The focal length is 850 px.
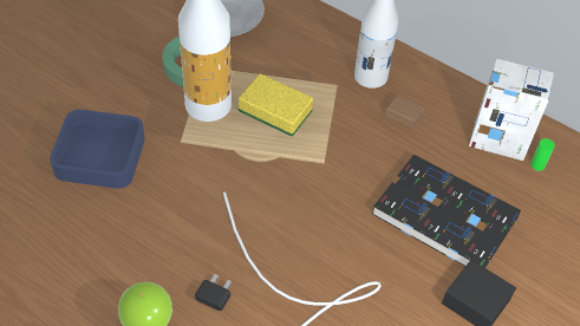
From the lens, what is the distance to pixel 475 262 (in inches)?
49.08

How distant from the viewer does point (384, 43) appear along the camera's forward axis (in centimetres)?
142.0

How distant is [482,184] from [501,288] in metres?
0.216

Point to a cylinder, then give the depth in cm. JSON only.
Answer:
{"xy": [542, 154], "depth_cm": 137.3}

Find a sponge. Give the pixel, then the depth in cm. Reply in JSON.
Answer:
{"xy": [275, 104], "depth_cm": 134.6}

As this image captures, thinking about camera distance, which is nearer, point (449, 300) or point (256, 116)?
point (449, 300)

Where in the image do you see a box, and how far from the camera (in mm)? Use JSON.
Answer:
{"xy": [512, 109], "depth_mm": 1336}

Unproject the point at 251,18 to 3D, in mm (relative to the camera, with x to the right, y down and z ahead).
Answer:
(-73, -272, 1591)

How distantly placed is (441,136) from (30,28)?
2.552 feet

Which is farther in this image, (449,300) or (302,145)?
(302,145)

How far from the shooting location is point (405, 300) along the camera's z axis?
1245mm

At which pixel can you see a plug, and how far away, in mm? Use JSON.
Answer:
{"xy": [213, 293], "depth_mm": 1216}

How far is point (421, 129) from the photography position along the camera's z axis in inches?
57.07

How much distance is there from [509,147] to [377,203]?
25.1 centimetres

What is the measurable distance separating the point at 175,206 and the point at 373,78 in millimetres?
421

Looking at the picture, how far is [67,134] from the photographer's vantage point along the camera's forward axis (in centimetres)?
139.1

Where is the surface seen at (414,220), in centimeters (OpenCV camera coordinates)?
(19.0, 8.8, 130.8)

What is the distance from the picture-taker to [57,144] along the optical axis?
135.2cm

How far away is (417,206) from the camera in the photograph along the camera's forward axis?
1325 millimetres

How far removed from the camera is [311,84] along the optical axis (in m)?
1.420
